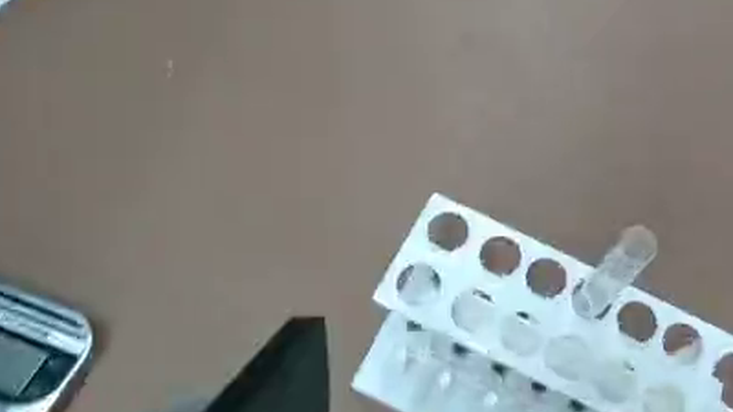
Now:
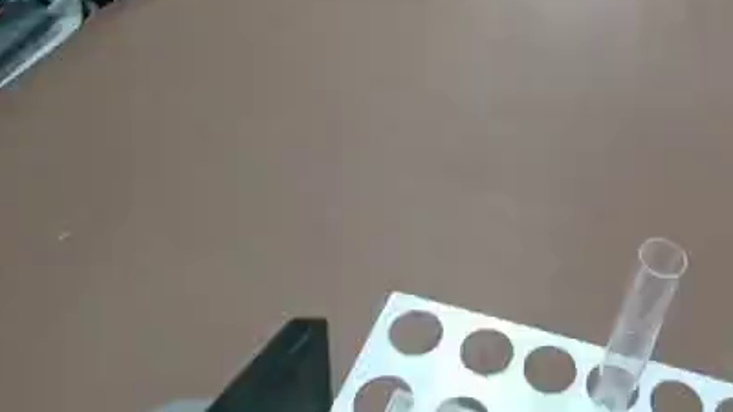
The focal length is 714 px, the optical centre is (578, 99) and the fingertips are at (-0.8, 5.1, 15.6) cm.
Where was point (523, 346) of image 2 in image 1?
[529, 256]
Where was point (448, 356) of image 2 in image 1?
[470, 254]
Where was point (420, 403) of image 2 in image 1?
[445, 289]
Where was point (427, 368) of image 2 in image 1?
[454, 262]
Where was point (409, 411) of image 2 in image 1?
[437, 294]
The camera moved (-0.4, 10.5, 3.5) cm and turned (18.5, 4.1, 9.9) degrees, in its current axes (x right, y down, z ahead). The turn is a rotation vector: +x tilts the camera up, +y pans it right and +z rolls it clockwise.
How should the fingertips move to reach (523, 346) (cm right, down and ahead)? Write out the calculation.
In image 1: (529, 256)
Lens distortion: small
Without the rotation = (529, 256) rotated by (-18.5, -4.1, -9.9) degrees = (521, 540)
Disparity in y = 540 - 346 = 194 px
Pixels from centre = 540 - 99 = 441 px
Depth = (focal length * move down - pixels from centre * move ahead) / disparity = (714 * 10.5 - 441 * 3.5) / 194 = (7497 - 1543.5) / 194 = 5953.5 / 194 = 30.7 cm
Right of the camera = (x - centre x) * depth / focal length = (523 - 578) * 30.7 / 714 = -2.4 cm
Down from the camera = (y - centre y) * depth / focal length = (346 - 99) * 30.7 / 714 = 10.6 cm
From the fingertips = (right, down, depth) - fingertips = (-2.4, 10.6, 30.7) - (-0.8, 5.1, 15.6) = (-1.6, 5.5, 15.1) cm
Between the fingers? no
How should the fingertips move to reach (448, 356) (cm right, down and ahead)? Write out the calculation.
In image 1: (470, 254)
Lens distortion: small
Without the rotation = (470, 254) rotated by (-18.5, -4.1, -9.9) degrees = (453, 552)
Disparity in y = 552 - 356 = 196 px
Pixels from centre = 552 - 99 = 453 px
Depth = (focal length * move down - pixels from centre * move ahead) / disparity = (714 * 10.5 - 453 * 3.5) / 196 = (7497 - 1585.5) / 196 = 5911.5 / 196 = 30.2 cm
Right of the camera = (x - centre x) * depth / focal length = (448 - 578) * 30.2 / 714 = -5.5 cm
Down from the camera = (y - centre y) * depth / focal length = (356 - 99) * 30.2 / 714 = 10.9 cm
From the fingertips = (right, down, depth) - fingertips = (-5.5, 10.9, 30.2) - (-0.8, 5.1, 15.6) = (-4.7, 5.8, 14.6) cm
Between the fingers? no
